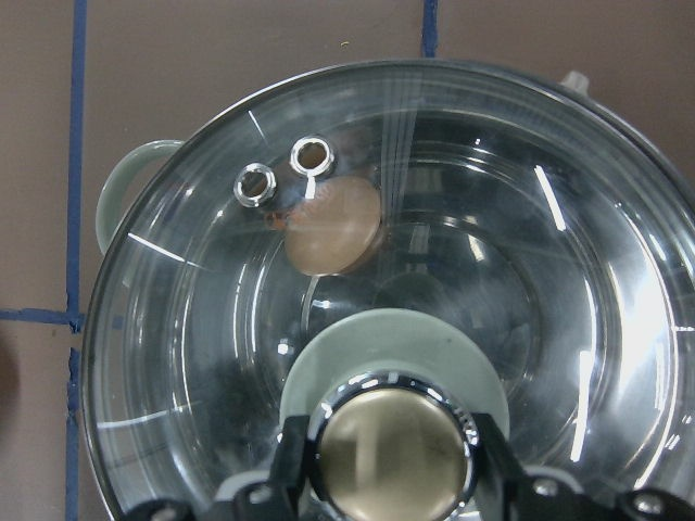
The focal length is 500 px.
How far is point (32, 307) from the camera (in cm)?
36.4
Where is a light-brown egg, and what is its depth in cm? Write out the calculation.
Position in the image: (331, 227)
Opposite edges: (291, 261), (378, 192)
Size in pixels = sqrt((378 - 291)^2 + (261 - 192)^2) = 111 px
Actual size: about 5.6 cm
Depth = focal length * actual size / size in pixels = 500 * 5.6 / 111 = 25.2 cm
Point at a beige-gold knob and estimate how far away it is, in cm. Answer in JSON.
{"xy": [391, 450], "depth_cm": 12.7}
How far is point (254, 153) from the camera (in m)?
0.202
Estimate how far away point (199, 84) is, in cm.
33.8
